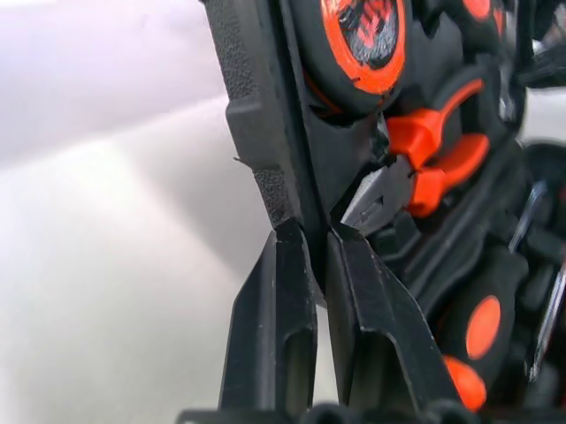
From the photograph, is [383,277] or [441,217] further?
[441,217]

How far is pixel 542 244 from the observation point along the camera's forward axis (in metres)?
0.165

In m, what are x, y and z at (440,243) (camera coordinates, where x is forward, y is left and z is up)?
(0.142, -0.064, -0.013)

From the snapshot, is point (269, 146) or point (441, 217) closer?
point (269, 146)

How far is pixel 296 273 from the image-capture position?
7.0 cm

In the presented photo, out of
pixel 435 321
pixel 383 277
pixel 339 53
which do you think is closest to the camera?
pixel 383 277

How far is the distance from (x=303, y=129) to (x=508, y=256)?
0.122m

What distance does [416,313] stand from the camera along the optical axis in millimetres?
65

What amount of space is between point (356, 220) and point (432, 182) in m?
0.052

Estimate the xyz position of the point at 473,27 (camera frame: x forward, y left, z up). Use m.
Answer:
(0.151, -0.083, 0.081)

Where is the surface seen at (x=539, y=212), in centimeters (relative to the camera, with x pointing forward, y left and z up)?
(18.1, -13.4, 0.0)

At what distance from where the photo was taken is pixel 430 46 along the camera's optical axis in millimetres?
136

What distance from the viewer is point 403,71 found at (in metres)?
0.119

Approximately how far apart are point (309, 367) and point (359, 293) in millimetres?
17

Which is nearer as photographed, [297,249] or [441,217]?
[297,249]

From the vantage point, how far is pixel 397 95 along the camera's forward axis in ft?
0.389

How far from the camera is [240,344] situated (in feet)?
0.197

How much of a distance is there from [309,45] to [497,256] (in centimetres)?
12.5

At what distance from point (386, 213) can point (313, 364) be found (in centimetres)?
7.9

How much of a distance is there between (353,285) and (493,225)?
12.5 centimetres

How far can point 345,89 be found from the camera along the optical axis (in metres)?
0.097

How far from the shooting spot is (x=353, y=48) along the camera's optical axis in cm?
9.7

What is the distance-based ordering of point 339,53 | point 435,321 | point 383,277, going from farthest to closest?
point 435,321 → point 339,53 → point 383,277
